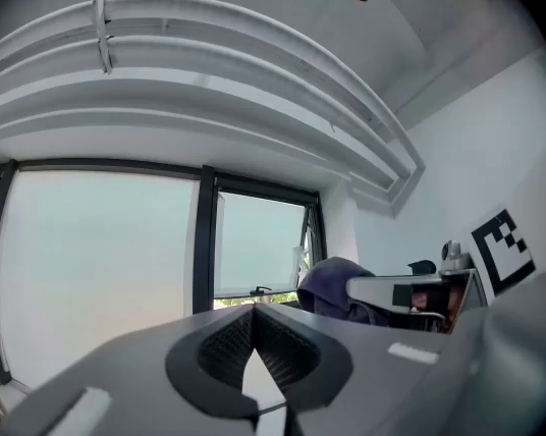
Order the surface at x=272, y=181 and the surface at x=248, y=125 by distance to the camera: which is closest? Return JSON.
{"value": "surface at x=248, y=125"}
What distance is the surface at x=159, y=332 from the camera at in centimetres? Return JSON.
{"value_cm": 5}
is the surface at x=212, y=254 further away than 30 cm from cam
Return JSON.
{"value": true}
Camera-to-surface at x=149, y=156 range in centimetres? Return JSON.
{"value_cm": 69}
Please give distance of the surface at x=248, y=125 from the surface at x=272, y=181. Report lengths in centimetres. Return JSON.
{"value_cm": 44}
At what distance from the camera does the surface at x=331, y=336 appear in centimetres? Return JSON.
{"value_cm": 6}
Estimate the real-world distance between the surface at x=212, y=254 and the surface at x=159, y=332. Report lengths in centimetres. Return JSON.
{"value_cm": 77}
